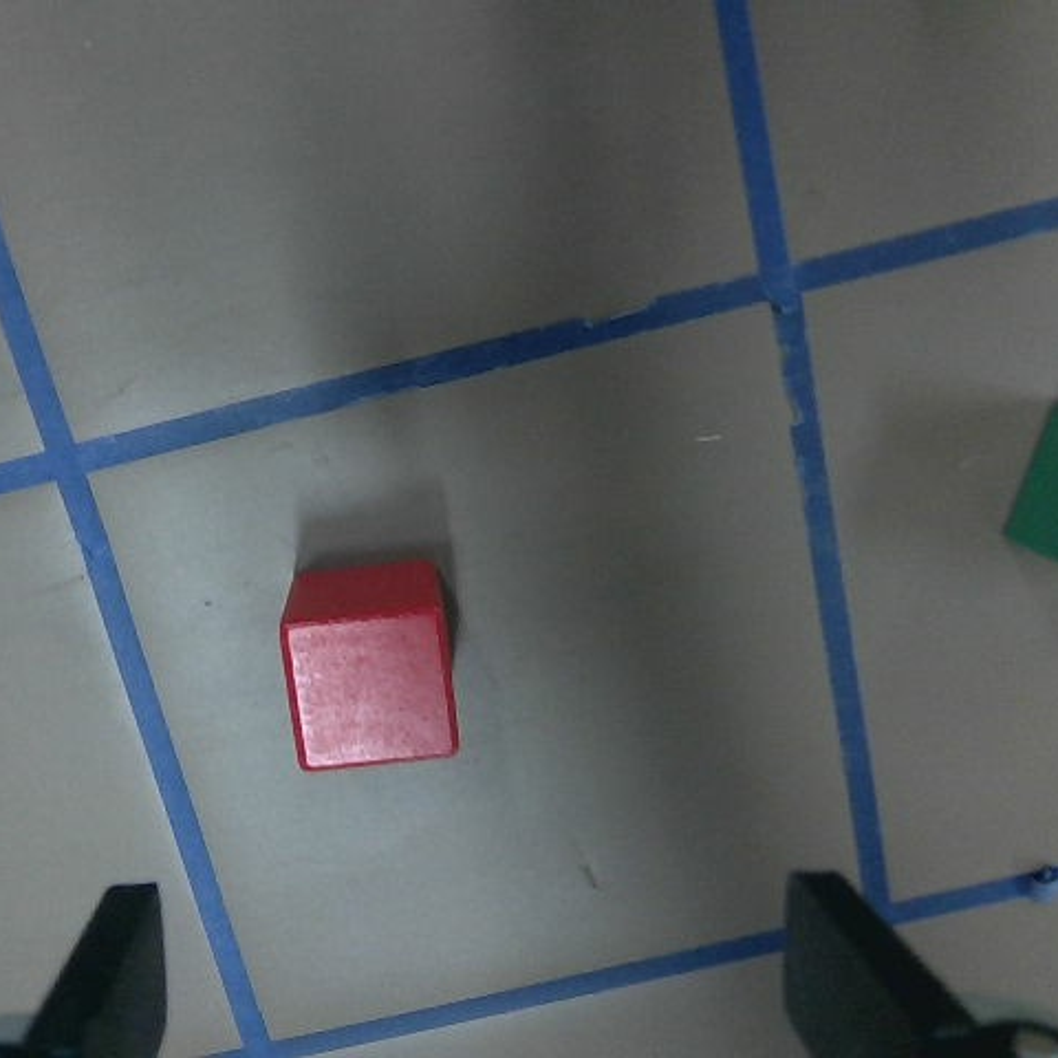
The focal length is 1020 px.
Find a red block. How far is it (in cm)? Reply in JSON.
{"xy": [364, 633], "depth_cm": 29.7}
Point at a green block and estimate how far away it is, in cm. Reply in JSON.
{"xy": [1050, 512], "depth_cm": 32.2}
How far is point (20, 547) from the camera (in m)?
0.341
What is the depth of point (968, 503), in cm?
34.1
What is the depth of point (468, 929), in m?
0.380
